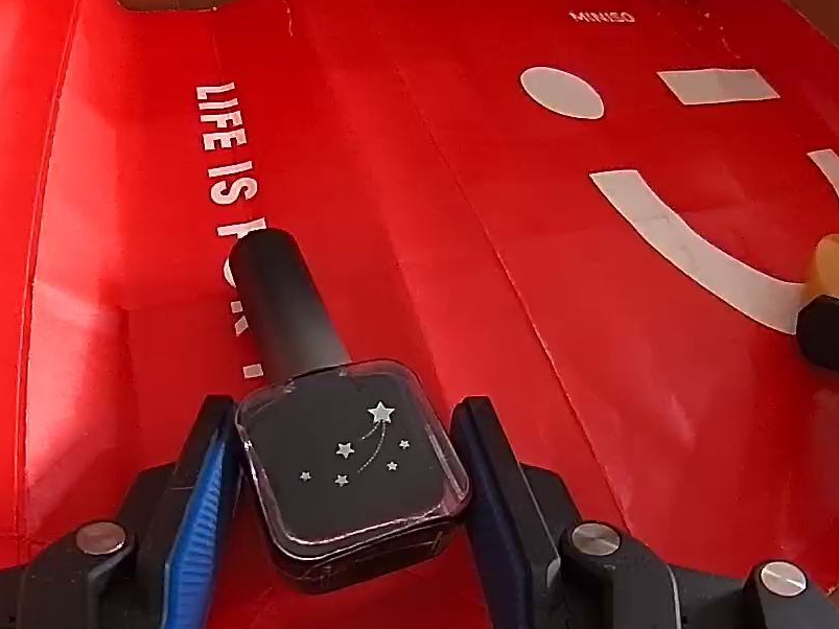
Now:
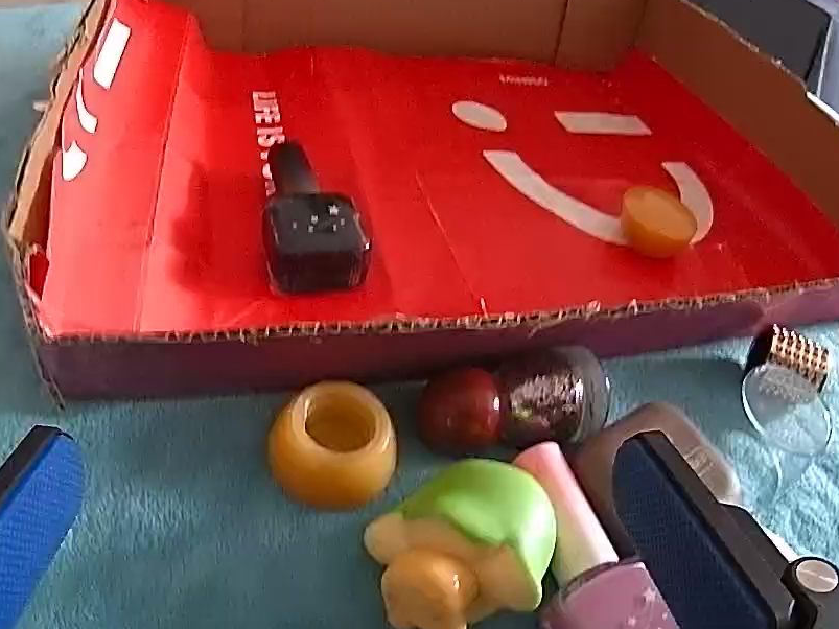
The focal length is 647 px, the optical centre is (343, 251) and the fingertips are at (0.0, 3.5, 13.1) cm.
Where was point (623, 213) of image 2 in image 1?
[807, 279]
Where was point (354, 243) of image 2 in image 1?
[432, 498]
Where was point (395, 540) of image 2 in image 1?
out of view
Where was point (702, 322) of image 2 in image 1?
out of view
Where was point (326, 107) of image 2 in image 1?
[321, 107]
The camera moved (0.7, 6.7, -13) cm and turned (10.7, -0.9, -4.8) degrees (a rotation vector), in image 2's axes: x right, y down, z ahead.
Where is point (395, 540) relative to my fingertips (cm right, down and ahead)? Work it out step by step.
Same point in image 1: out of view, so can't triangulate
Estimated depth ≈ 14.2 cm
Right of the camera ≈ 1.2 cm
Down from the camera ≈ 6.9 cm
Offset = (right, down, depth) - fingertips = (1.2, 6.9, 14.2) - (0.0, 3.5, 13.1) = (1.2, 3.4, 1.1) cm
Would the fingertips close on that exact spot? no
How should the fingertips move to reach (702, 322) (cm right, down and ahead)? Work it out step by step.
Same point in image 1: out of view, so can't triangulate
Estimated depth ≈ 20.2 cm
Right of the camera ≈ 12.7 cm
Down from the camera ≈ 2.5 cm
Offset = (right, down, depth) - fingertips = (12.7, 2.5, 20.2) - (0.0, 3.5, 13.1) = (12.7, -1.0, 7.1) cm
Would the fingertips close on that exact spot? no
